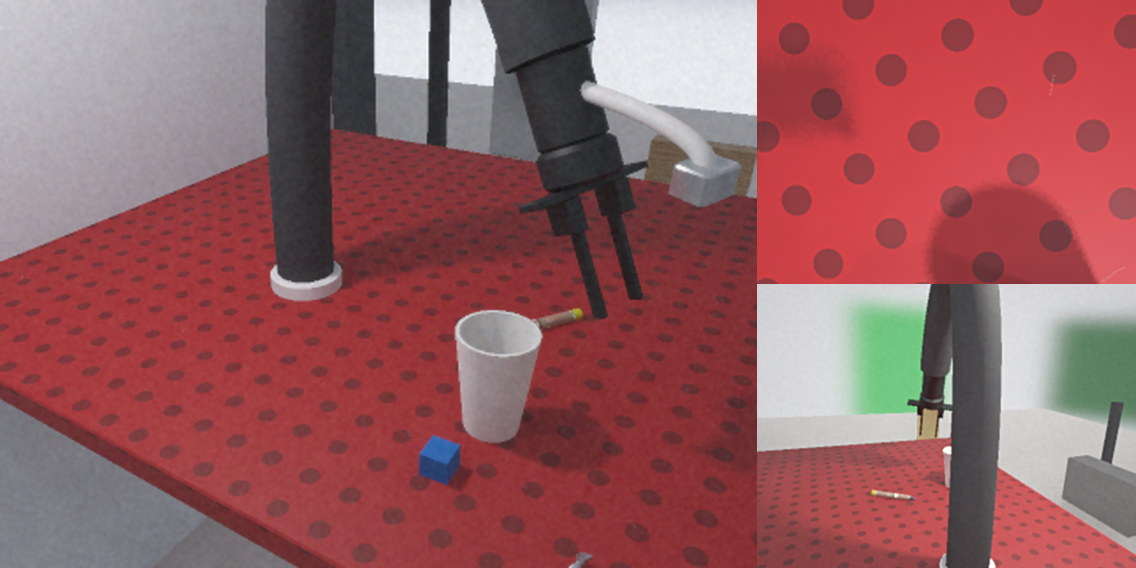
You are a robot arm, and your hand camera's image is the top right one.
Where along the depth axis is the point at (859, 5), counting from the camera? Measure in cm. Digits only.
24.1
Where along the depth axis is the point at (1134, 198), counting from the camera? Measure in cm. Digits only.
23.8
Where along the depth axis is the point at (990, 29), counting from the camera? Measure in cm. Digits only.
24.1
